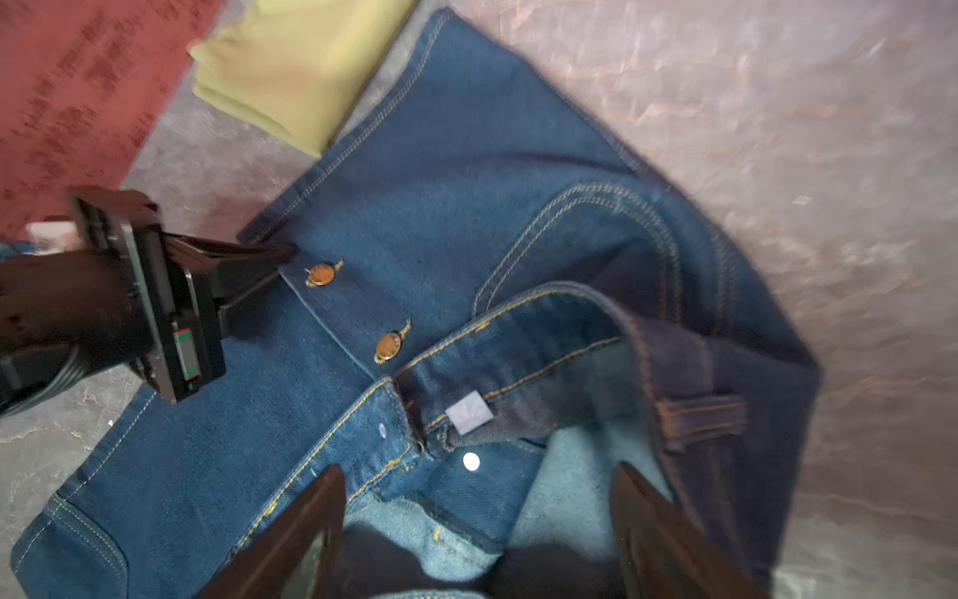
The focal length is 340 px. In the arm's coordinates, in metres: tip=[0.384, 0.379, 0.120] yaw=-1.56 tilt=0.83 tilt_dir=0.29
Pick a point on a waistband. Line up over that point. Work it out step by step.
Waistband: at (519, 333)
Going straight down, the gripper lands at: (523, 454)
Gap right in the picture ≈ 0.002 m
Gap up in the picture ≈ 0.056 m
Picture right, in the arm's axes = (cos(yaw), sin(yaw)) = (cos(-1.56), sin(-1.56)) = (0.011, -1.000)
Picture up, in the arm's axes = (-sin(yaw), cos(yaw)) = (1.000, 0.011)
Move = gap right × picture right + gap up × picture up = 0.002 × (0.011, -1.000) + 0.056 × (1.000, 0.011) = (0.056, -0.001) m
Goal = tip + move = (0.384, 0.379) + (0.056, -0.001) = (0.440, 0.378) m
Length of the move = √(0.056² + (-0.001)²) = 0.056 m
Lined up already (within 0.02 m)? 0.056 ≥ 0.02, so no
